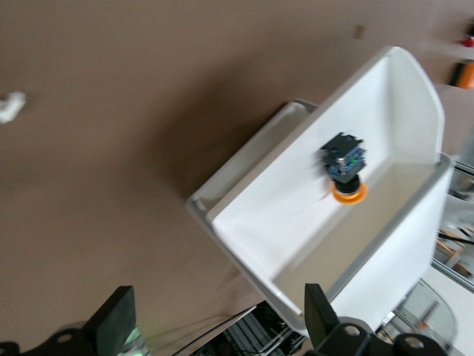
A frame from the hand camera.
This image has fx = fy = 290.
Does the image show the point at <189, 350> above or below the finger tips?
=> Below
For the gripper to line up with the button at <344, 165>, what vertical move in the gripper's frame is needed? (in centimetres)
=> Up: 6 cm
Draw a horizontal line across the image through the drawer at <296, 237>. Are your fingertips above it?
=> No
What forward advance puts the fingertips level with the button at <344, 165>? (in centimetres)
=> 20 cm
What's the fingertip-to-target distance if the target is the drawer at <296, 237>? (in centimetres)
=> 26 cm
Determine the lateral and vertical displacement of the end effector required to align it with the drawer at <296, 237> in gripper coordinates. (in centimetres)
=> Right: 9 cm, then down: 4 cm
